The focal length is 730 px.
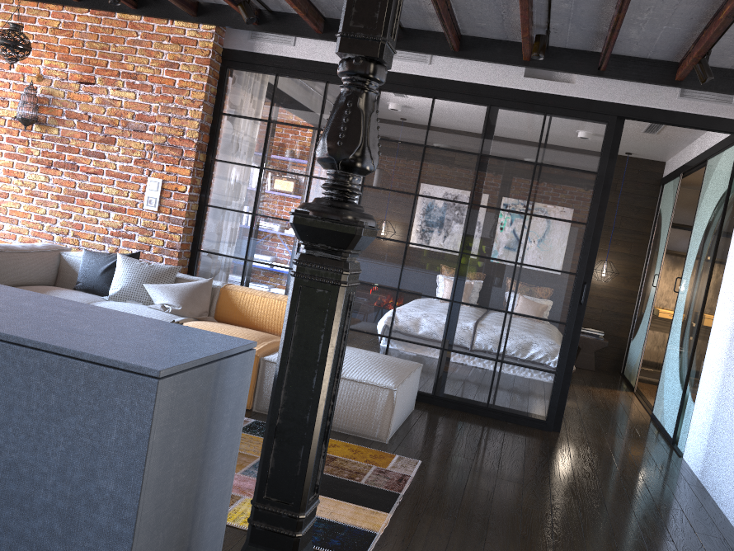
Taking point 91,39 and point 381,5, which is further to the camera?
point 91,39

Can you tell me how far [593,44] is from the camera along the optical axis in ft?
16.1

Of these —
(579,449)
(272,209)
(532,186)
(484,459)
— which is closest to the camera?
(484,459)

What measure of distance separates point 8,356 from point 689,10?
12.4 feet

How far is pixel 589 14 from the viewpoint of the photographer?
4.35 m

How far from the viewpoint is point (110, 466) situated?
69.0 inches

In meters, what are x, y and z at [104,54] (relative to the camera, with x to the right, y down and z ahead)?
(-2.11, -1.78, 5.97)

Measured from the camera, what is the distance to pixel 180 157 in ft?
19.2

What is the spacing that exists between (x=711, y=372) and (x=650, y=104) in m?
1.94

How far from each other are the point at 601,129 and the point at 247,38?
2.84m

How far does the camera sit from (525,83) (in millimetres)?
5386

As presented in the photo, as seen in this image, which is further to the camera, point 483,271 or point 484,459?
point 483,271

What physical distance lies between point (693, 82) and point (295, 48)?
115 inches

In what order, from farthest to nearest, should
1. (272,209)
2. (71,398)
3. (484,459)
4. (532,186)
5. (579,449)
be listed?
(272,209) > (532,186) > (579,449) > (484,459) > (71,398)

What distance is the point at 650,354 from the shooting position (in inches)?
363

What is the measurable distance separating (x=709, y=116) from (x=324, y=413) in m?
4.31

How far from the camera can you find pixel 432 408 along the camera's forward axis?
18.0ft

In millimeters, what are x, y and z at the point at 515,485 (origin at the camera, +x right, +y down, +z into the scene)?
(826, 1164, 4020)

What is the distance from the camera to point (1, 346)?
1.81 metres

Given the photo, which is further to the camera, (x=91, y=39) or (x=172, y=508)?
(x=91, y=39)

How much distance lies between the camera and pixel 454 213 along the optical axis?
5558mm

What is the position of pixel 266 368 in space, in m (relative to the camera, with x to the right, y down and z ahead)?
(-0.62, 0.57, 4.53)

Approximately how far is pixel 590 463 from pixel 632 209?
5.30 m
